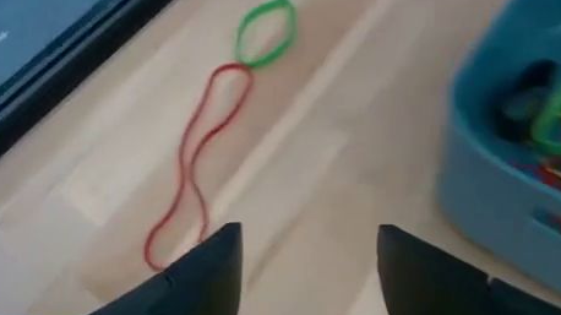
Depth estimate for pixel (x=115, y=119), please. Give it in cm.
Answer:
Approx. 26.5cm.
Compare the depth of pixel (x=551, y=174) and pixel (x=42, y=21); which is closer to the camera?
Answer:
Pixel (x=551, y=174).
distance from camera to pixel (x=440, y=302), in cm?
Answer:
Approx. 7.3cm.
Between pixel (x=511, y=299) and pixel (x=413, y=201), which is at greater depth?
Answer:
Pixel (x=413, y=201).
